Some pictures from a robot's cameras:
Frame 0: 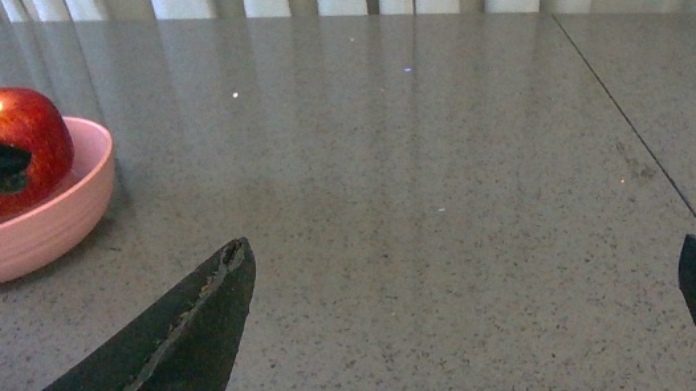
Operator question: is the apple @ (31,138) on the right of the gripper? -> no
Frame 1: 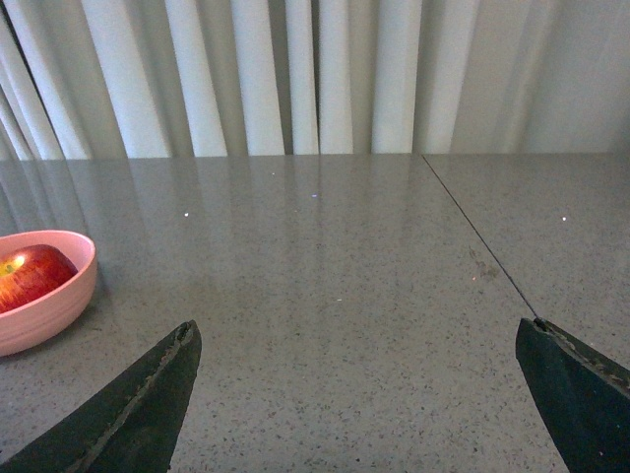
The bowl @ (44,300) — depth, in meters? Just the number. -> 0.273
